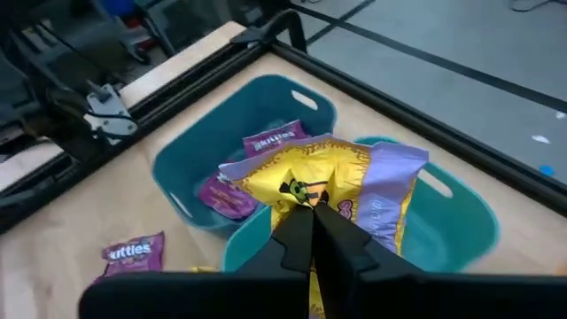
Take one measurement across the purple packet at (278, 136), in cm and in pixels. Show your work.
Actual size ~ 8.3 cm
Edges: (245, 148), (301, 129)
Size in the image = sqrt((301 - 245)**2 + (148 - 129)**2) = 59 px
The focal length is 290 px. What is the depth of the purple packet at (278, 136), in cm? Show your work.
Distance from the camera = focal length * actual size / size in the image = 290 * 8.3 / 59 = 40.8 cm
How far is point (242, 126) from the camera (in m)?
0.408
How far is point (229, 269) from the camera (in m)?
0.243
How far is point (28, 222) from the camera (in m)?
0.441
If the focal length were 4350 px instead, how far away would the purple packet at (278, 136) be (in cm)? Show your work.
Distance from the camera = focal length * actual size / size in the image = 4350 * 8.3 / 59 = 611.9 cm
